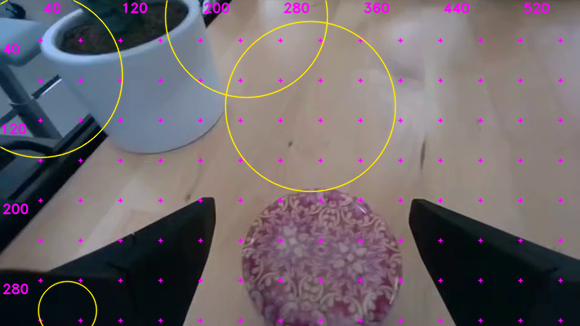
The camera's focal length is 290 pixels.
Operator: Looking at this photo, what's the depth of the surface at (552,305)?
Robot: Around 5.6 cm.
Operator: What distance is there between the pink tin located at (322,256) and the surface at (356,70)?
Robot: Best guess: 19.2 cm.
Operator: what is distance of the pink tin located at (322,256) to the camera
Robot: Looks like 11.2 cm.
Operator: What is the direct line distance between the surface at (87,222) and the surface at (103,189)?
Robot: 2.4 cm or so.
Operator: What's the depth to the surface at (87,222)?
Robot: Depth: 17.7 cm.
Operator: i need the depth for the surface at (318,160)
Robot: About 19.5 cm.
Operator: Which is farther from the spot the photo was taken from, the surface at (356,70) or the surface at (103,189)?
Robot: The surface at (356,70) is the more distant one.
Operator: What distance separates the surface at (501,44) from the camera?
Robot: Around 26.7 cm.
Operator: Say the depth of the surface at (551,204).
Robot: About 16.2 cm from the camera.
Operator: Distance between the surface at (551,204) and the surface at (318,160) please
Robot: About 13.3 cm, straight-line.
